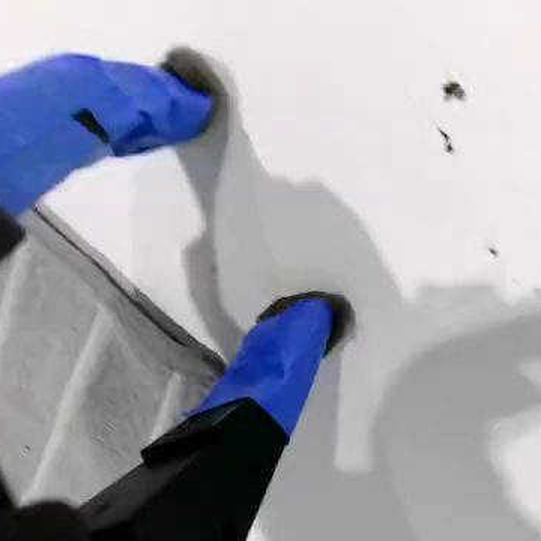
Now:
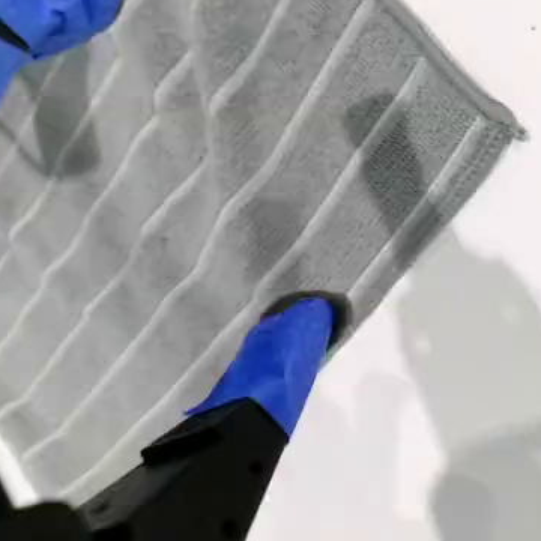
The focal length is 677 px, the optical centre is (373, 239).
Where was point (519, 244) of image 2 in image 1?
hidden
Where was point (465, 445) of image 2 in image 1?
out of view
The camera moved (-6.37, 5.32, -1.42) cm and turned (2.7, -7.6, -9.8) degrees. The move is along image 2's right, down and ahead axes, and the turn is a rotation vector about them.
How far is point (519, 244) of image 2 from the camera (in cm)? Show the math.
Match in image 1: hidden, so can't triangulate
Depth by eye ≈ 18.4 cm
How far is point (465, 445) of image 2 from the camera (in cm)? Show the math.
Match in image 1: out of view, so can't triangulate
Depth by eye ≈ 20.2 cm
